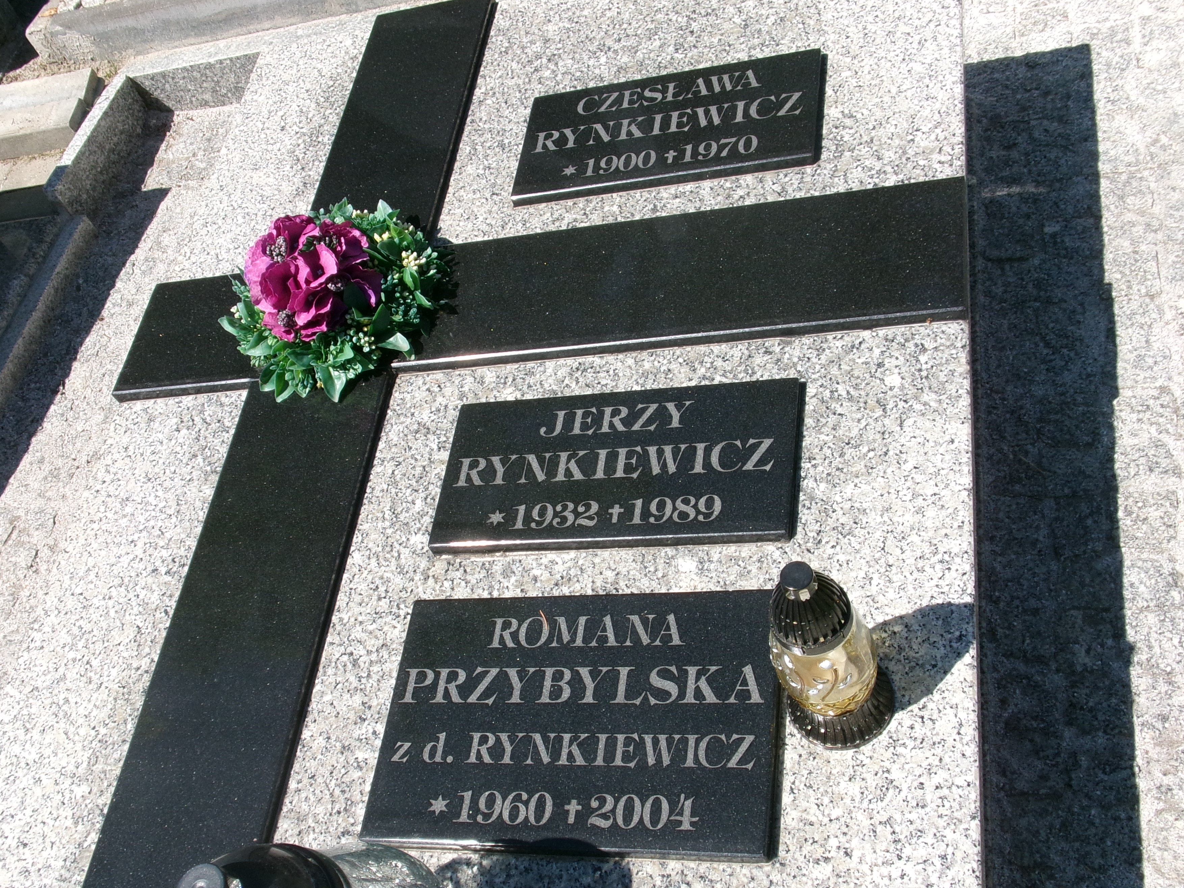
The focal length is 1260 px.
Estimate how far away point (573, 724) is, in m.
1.210
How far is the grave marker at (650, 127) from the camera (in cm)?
163.1
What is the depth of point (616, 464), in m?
1.355
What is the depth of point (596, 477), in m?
1.355
